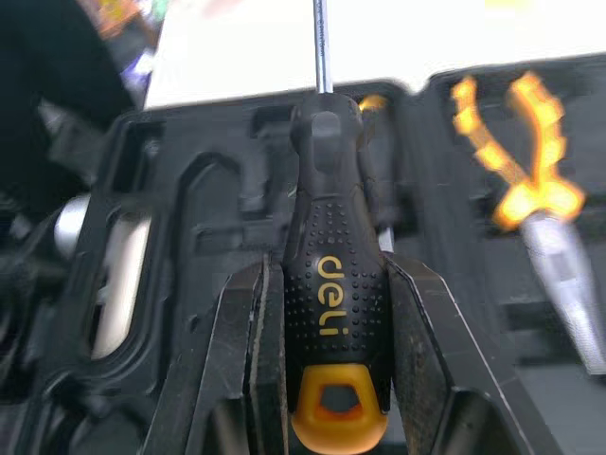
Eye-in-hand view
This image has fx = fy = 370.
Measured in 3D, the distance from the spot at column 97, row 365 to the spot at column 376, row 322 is 15.0 centimeters.
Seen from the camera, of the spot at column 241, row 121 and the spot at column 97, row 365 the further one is the spot at column 241, row 121.
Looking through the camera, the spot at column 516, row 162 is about 18.8 centimeters away.
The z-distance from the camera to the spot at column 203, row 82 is 29.2 centimeters.
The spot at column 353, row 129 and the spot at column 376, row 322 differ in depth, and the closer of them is the spot at column 376, row 322.
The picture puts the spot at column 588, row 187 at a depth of 17.8 centimeters.
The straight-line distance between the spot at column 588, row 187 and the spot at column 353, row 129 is 14.6 centimeters.
